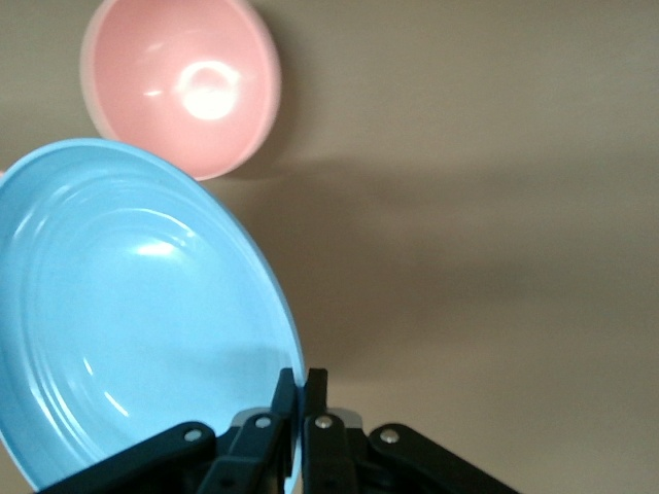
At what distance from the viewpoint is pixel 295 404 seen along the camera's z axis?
0.449ft

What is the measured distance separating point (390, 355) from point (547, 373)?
148 mm

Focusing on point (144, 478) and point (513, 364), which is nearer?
point (144, 478)

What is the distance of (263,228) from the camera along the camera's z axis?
355 millimetres

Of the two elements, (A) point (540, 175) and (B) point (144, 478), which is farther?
(A) point (540, 175)

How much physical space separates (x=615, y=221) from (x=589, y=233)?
0.071 ft

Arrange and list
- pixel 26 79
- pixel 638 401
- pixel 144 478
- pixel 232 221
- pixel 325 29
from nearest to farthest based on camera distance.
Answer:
pixel 144 478, pixel 232 221, pixel 325 29, pixel 26 79, pixel 638 401

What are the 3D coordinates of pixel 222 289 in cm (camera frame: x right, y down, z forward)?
(-4.3, 1.6, 15.8)

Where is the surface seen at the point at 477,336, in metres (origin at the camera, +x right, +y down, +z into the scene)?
(0.134, 0.081, 0.367)

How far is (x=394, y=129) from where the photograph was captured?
0.324 meters

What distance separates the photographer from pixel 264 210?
35.1 centimetres

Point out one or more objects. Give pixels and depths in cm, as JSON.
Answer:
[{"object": "blue plate", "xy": [134, 318], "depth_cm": 17.1}]

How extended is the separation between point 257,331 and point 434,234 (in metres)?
0.226

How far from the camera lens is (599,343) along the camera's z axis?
36.0 cm

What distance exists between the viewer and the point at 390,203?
0.341m

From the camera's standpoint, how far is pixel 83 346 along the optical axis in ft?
0.587

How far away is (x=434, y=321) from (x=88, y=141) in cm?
30.6

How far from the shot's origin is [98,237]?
167 millimetres
